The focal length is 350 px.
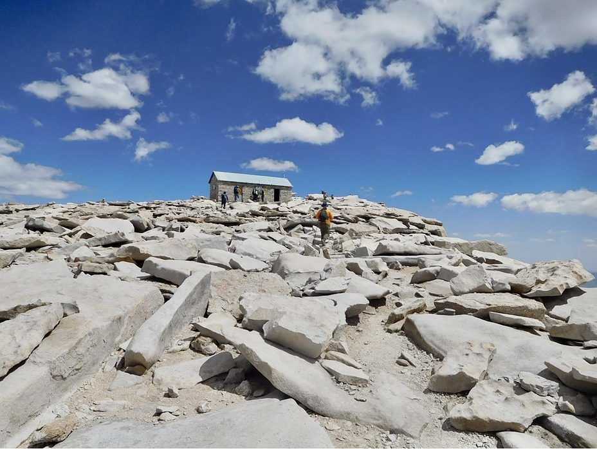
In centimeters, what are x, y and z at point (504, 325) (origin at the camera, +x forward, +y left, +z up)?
(371, -219, -108)

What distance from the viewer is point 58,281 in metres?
4.02

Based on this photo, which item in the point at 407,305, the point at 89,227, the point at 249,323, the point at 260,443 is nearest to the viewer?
the point at 260,443

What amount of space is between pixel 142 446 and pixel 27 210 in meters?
19.0

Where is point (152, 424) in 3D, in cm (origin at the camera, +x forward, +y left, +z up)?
(226, 95, -129)

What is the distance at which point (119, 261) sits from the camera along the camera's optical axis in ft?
18.2

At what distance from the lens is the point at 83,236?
8.57 m

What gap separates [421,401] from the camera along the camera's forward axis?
271cm

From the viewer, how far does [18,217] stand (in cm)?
1354

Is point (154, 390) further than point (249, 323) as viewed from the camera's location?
No

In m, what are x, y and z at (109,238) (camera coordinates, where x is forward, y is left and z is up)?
(7.29, 3.97, -0.28)

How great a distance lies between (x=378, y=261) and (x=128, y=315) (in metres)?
4.27

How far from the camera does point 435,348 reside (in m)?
3.42

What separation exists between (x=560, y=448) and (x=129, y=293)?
3887 millimetres

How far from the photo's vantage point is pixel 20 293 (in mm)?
3533

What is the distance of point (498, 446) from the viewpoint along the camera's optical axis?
2197mm

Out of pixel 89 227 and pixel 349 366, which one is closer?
pixel 349 366

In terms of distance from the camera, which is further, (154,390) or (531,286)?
(531,286)

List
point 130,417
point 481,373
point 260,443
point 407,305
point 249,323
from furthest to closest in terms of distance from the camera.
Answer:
point 407,305, point 249,323, point 481,373, point 130,417, point 260,443

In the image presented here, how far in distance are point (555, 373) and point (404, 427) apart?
4.46ft

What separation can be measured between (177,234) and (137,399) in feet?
19.1

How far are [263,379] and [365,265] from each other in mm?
3527

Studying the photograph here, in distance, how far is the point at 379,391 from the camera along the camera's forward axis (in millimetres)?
2701
